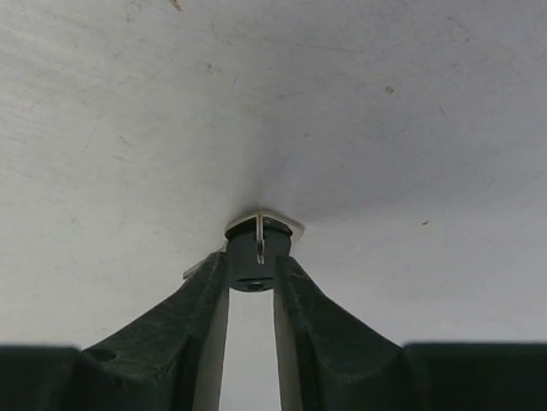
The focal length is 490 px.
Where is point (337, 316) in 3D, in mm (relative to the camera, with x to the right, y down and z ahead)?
(12, 21, 92)

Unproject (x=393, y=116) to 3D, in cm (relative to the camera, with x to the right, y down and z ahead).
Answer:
(3.2, -2.4, 13.1)

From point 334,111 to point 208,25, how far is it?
0.040 m

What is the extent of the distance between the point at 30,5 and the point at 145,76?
0.028 metres

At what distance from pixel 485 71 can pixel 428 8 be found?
26mm

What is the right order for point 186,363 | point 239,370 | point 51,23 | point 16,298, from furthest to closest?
point 239,370, point 16,298, point 51,23, point 186,363

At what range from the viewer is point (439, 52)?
4.52 inches

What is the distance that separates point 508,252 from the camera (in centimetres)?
19.7

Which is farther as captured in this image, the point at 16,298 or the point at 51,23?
the point at 16,298

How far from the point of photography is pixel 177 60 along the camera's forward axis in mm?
111

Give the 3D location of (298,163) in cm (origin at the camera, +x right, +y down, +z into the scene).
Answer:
(0.7, -1.2, 14.4)

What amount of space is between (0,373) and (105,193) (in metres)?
0.123

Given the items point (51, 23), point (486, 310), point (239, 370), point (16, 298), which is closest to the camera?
point (51, 23)

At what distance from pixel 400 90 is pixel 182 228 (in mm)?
85

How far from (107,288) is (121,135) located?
9.2 centimetres

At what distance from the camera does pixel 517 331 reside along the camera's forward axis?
274 mm

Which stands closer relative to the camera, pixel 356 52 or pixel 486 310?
pixel 356 52

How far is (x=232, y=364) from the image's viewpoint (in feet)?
0.938

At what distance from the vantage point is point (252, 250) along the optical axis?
6.45 inches

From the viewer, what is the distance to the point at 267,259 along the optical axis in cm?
16.6

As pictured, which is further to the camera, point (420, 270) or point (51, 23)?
point (420, 270)

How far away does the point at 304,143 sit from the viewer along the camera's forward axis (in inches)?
5.40

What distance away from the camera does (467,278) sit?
0.214 metres
